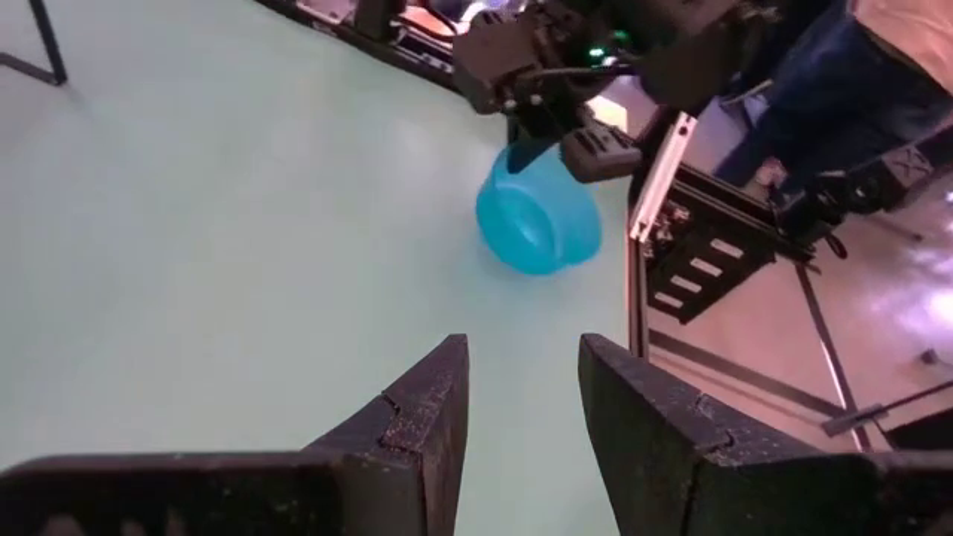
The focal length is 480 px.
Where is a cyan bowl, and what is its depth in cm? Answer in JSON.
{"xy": [538, 224], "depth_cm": 44.6}
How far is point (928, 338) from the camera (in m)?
2.372
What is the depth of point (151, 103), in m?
0.433
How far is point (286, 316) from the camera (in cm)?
34.6
